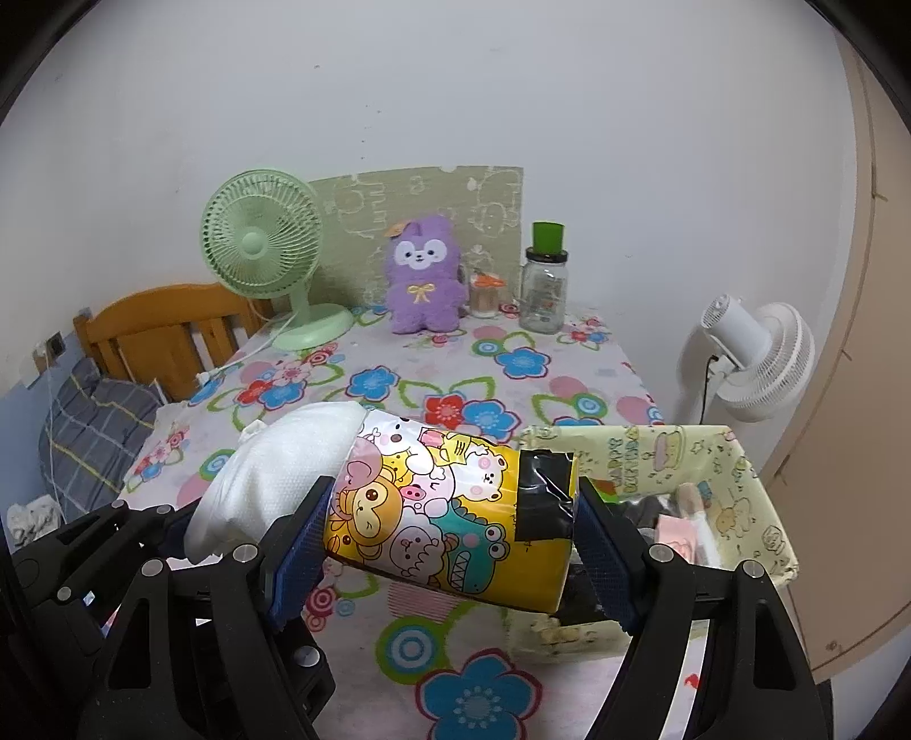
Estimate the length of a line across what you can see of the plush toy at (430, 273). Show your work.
Real span ≈ 12.5 cm
Edges: (387, 275), (457, 273)
Span in the image = √((457 - 387)² + (275 - 273)²) = 70 px
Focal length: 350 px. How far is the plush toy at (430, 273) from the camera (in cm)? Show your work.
Depth = focal length · real span / span in the image = 350 · 12.5 / 70 = 62.5 cm
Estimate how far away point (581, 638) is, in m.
0.129
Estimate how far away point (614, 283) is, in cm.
67.4
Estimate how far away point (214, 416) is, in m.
0.433
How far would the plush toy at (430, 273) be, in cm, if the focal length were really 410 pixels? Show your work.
Depth = focal length · real span / span in the image = 410 · 12.5 / 70 = 73.2 cm
